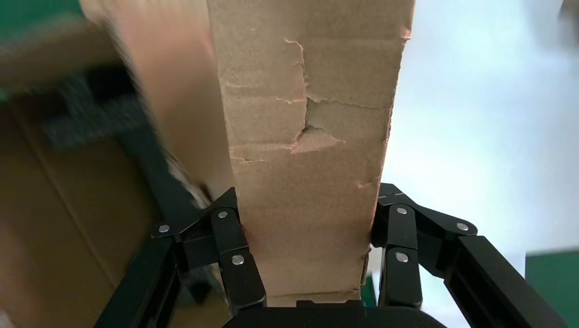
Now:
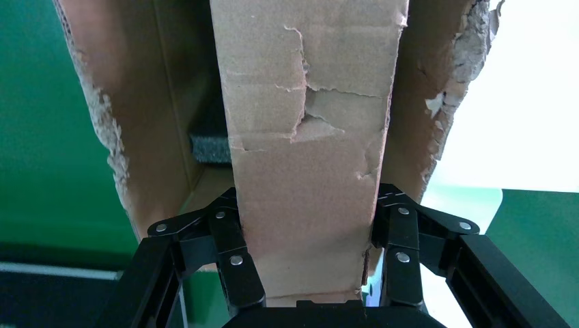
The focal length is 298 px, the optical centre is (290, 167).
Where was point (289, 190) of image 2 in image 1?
moved
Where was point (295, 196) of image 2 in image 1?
moved
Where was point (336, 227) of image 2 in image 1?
moved
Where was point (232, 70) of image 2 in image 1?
moved
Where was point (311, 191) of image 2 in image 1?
moved
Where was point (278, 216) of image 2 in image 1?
moved
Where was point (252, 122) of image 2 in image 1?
moved
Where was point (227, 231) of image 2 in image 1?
on the gripper
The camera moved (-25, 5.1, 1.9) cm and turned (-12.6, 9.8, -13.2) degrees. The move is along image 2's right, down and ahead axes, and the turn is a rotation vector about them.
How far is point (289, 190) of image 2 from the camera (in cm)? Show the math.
In image 1: it moved, so can't triangulate
Depth ≈ 11.3 cm
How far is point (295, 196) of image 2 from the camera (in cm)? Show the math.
In image 1: it moved, so can't triangulate
Depth ≈ 11.5 cm
